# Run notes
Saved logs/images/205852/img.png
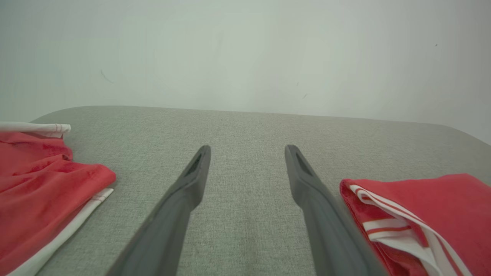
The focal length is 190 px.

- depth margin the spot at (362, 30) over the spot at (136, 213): 30.7 cm.
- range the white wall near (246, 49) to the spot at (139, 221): 44.0 cm.
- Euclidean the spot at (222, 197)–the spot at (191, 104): 39.3 cm.
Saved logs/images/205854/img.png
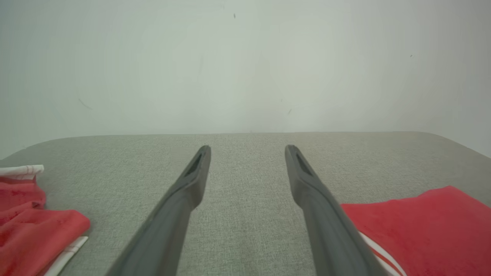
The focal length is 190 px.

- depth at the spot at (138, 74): 45.6 cm.
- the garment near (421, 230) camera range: 16.7 cm.
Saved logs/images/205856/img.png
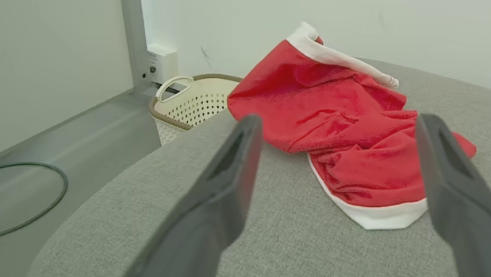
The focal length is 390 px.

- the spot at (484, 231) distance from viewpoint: 6.5 cm.
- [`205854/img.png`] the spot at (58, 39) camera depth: 39.9 cm.
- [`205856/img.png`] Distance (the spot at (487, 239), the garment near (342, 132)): 23.1 cm.
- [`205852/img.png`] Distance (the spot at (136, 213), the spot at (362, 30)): 60.8 cm.
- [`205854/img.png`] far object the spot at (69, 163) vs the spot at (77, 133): The spot at (77, 133).
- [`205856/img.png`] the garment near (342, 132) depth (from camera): 29.2 cm.
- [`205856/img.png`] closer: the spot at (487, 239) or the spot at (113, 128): The spot at (487, 239).
